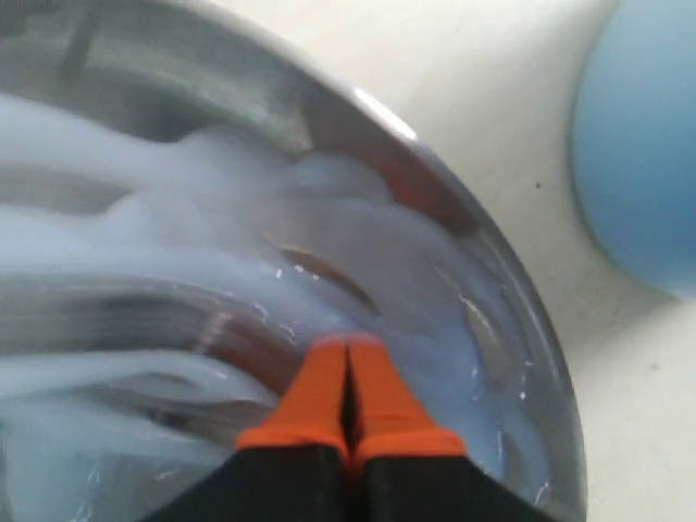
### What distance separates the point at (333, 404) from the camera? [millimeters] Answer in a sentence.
It's about 88 mm away.

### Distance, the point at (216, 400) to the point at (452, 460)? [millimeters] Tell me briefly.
About 61 mm, straight-line.

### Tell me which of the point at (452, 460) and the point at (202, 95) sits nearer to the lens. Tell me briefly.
The point at (452, 460).

